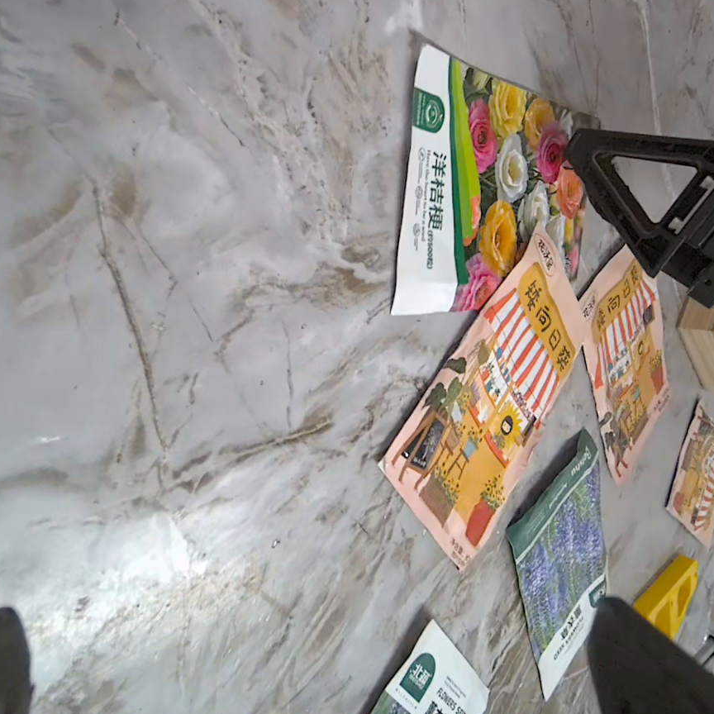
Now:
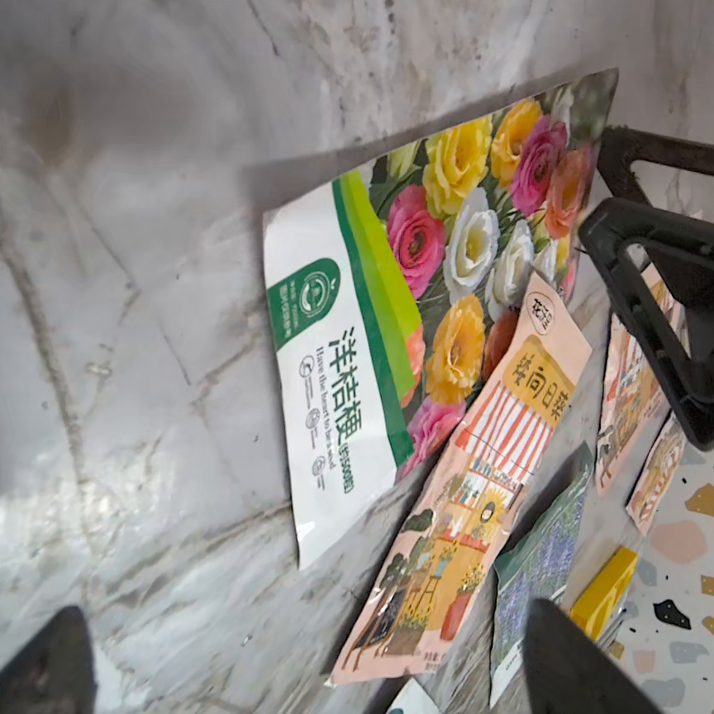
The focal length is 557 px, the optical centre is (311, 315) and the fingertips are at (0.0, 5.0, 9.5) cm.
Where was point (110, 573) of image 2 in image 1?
[174, 463]
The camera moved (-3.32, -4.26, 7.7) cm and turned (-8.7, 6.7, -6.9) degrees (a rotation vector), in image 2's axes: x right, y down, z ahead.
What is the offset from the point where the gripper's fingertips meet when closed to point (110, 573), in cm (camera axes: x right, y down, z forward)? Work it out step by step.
Same point in image 1: (174, 463)
Lens distortion: small
Corrected for the turn = (174, 463) rotated by (8.7, -6.7, 6.9) degrees = (95, 358)
Disparity in y = 358 - 573 = -215 px
Pixels from centre = 358 - 315 = 43 px
Depth = (focal length * move down - pixels from centre * move ahead) / disparity = (557 * (-4.26) - 43 * 7.7) / (-215) = (-2372.82 - 331.1) / (-215) = -2703.92 / (-215) = 12.6 cm
Right of the camera ≈ -4.6 cm
Down from the camera ≈ 5.4 cm
From the fingertips = (right, down, depth) - fingertips = (-4.6, 5.4, 12.6) - (0.0, 5.0, 9.5) = (-4.6, 0.4, 3.1) cm
Between the fingers? no
